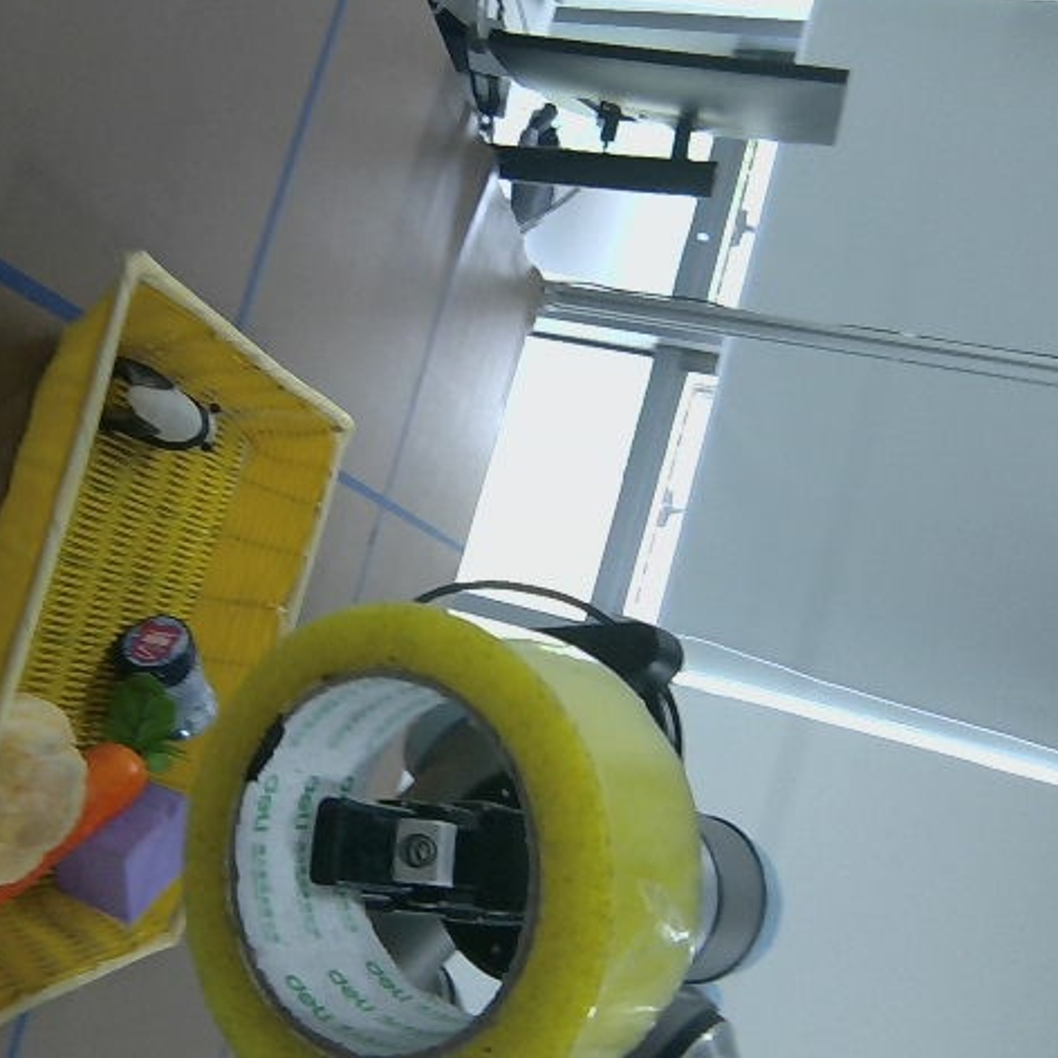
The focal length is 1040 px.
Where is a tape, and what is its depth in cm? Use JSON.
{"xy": [624, 951], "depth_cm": 18.4}
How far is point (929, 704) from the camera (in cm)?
212.8
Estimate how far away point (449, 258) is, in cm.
105.9
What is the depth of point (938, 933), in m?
2.059
